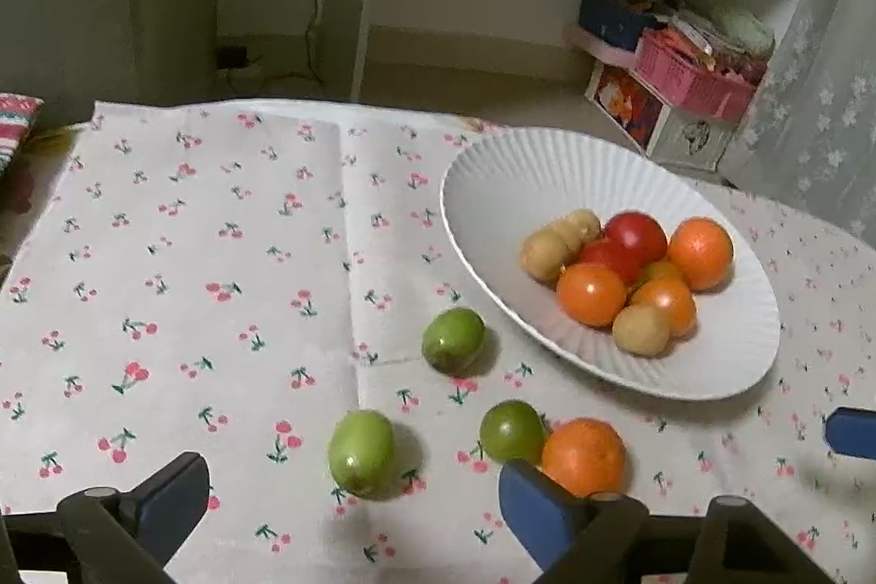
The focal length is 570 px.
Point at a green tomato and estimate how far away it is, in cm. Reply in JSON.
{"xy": [361, 447], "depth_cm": 21.0}
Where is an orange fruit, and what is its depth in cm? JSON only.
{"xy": [582, 454], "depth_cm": 21.1}
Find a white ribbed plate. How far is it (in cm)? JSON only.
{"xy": [522, 178], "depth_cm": 32.9}
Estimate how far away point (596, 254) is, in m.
0.28
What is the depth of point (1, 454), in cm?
20.7
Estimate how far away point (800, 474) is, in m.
0.24
